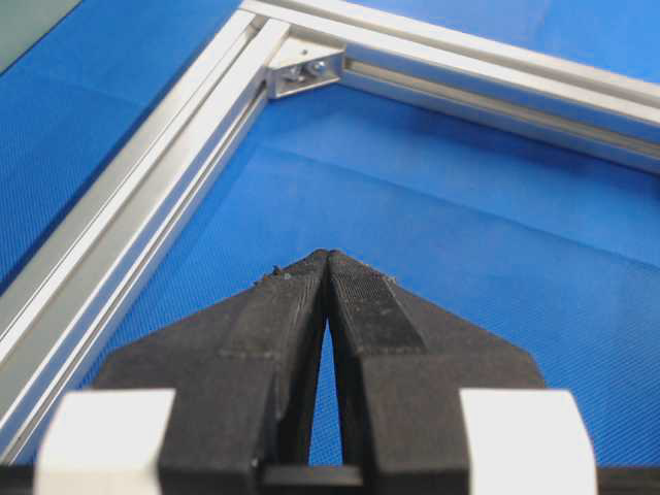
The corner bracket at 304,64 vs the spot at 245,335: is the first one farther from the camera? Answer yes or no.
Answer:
Yes.
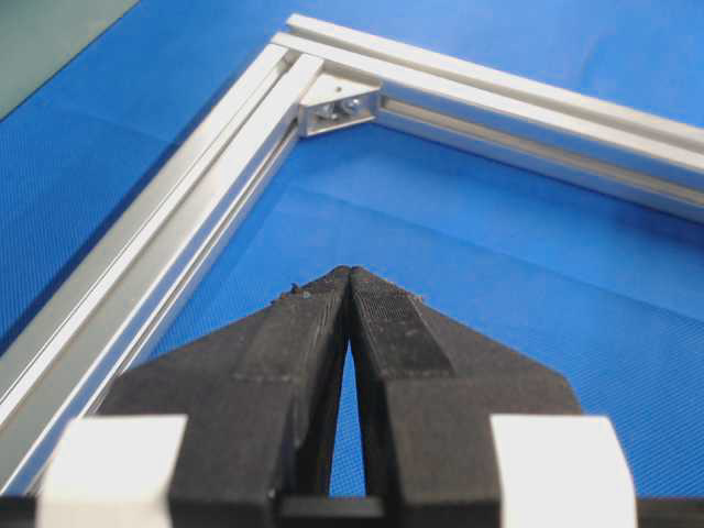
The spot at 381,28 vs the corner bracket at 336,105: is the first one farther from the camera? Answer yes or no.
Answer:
Yes.
